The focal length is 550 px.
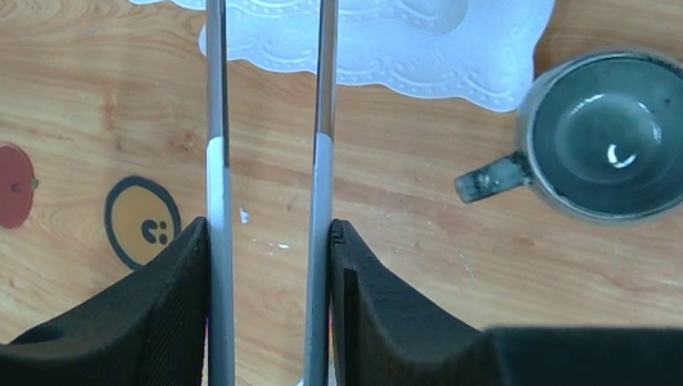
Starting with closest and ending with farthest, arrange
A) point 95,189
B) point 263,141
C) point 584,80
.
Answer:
1. point 584,80
2. point 263,141
3. point 95,189

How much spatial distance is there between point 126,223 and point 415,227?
0.868 feet

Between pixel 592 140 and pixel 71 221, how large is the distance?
17.77 inches

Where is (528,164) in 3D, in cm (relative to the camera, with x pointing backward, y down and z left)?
(-28.2, -1.4, -9.2)

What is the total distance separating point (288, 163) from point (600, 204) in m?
0.224

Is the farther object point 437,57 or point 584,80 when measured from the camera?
point 437,57

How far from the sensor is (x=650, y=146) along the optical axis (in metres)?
0.334

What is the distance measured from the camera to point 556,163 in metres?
0.345

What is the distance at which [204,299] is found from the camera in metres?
0.127

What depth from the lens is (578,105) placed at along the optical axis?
34.3cm

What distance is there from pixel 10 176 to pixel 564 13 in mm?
528

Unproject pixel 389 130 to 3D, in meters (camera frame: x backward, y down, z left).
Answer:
(-0.396, -0.045, -0.033)

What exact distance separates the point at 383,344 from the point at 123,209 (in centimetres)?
46.7

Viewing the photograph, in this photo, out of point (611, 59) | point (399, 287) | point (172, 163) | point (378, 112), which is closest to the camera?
point (399, 287)

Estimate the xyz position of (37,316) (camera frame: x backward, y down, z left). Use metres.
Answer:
(-0.542, 0.125, 0.309)

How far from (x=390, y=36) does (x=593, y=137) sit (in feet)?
0.472

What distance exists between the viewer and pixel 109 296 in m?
0.092

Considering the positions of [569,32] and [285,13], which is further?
[285,13]

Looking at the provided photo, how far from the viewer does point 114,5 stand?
0.479 m

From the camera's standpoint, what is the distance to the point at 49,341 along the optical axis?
69 millimetres

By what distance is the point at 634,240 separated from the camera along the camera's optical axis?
34.7 centimetres

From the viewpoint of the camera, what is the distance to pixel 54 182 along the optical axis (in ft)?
1.708

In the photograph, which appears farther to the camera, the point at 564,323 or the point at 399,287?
the point at 564,323
